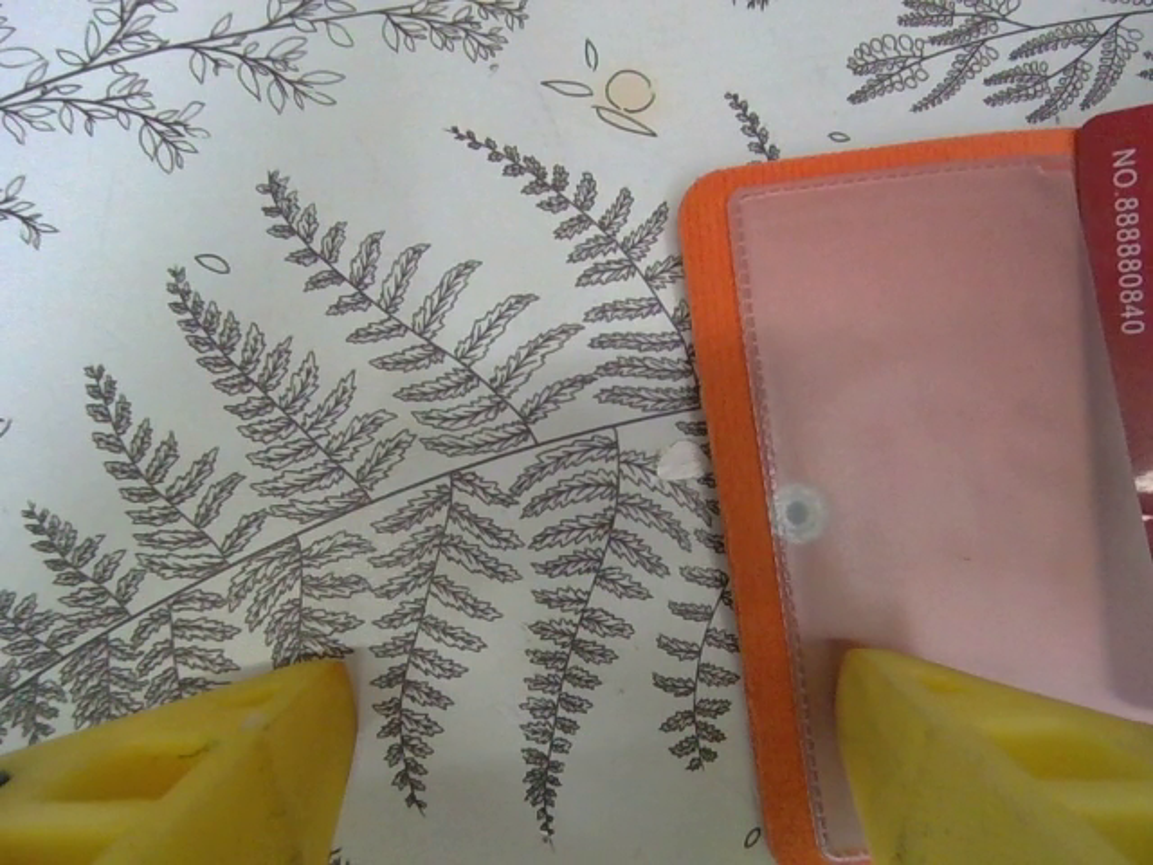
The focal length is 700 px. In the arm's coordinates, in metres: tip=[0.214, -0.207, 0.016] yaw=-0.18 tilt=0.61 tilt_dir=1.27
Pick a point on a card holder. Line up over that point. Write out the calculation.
Card holder: at (926, 478)
Going straight down, the gripper lands at: (593, 684)
Error right in the image ≈ 0.049 m
Error up in the image ≈ 0.028 m
Image right, in the arm's axes = (cos(yaw), sin(yaw)) = (cos(-0.18), sin(-0.18)) = (0.984, -0.179)
Image up, in the arm's axes = (-sin(yaw), cos(yaw)) = (0.179, 0.984)
Move = error right · image right + error up · image up = 0.049 · (0.984, -0.179) + 0.028 · (0.179, 0.984) = (0.053, 0.019) m
Goal = tip + move = (0.214, -0.207) + (0.053, 0.019) = (0.267, -0.188) m
Length of the move = √(0.053² + 0.019²) = 0.056 m
Already lined up (within 0.02 m)? 0.056 ≥ 0.02, so no
